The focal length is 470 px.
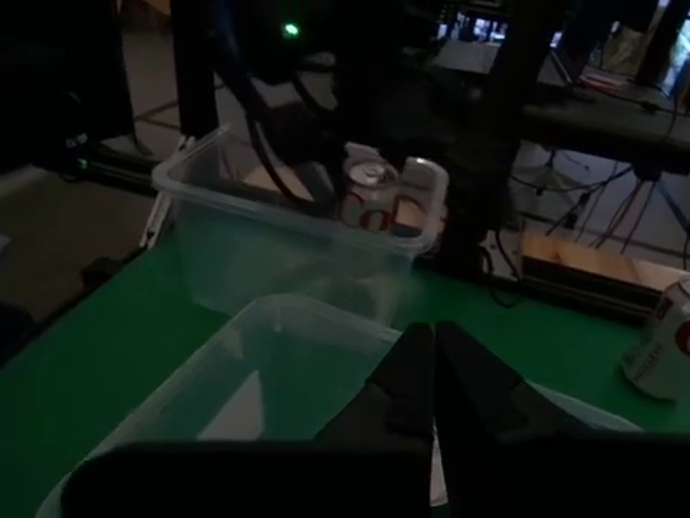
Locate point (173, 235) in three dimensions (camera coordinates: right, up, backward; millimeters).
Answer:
(-221, 31, -620)

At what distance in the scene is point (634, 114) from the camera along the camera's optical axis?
2.822 ft

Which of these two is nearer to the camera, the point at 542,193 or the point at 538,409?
the point at 538,409

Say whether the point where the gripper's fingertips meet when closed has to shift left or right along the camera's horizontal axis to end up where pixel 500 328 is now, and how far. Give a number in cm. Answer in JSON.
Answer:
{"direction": "right", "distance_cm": 16.4}

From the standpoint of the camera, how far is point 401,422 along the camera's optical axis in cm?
6.1

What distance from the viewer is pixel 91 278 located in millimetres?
540

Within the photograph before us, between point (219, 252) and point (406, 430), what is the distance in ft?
1.330

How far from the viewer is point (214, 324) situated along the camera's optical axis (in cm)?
49.3

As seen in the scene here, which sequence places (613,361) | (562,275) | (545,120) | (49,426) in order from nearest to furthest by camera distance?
(49,426) < (613,361) < (562,275) < (545,120)

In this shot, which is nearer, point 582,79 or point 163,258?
point 163,258

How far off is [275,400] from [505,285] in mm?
369

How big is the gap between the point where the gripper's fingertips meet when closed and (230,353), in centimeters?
19.5

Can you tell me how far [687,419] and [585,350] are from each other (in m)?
0.114

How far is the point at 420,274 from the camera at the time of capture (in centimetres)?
60.7

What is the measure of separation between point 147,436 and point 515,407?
21.4cm

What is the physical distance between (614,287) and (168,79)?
12.571 ft

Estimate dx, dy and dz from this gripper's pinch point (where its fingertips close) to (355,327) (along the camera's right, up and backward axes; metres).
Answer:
(-0.010, -0.025, -0.194)

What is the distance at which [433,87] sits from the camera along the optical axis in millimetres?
381

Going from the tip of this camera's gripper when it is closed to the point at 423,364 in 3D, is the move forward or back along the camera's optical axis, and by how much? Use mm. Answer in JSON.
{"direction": "back", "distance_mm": 28}

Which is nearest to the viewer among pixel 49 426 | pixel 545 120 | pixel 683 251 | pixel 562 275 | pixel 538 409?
pixel 538 409

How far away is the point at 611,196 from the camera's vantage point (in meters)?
2.975

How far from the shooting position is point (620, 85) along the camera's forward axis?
1036 millimetres

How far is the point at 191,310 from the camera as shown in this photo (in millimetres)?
508

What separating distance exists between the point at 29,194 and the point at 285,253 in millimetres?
2346

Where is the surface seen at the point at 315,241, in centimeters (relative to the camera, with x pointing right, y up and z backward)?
(-2.4, 1.5, -39.3)

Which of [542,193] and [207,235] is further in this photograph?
[542,193]

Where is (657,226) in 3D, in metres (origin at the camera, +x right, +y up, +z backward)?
(1.934, 0.200, -2.765)
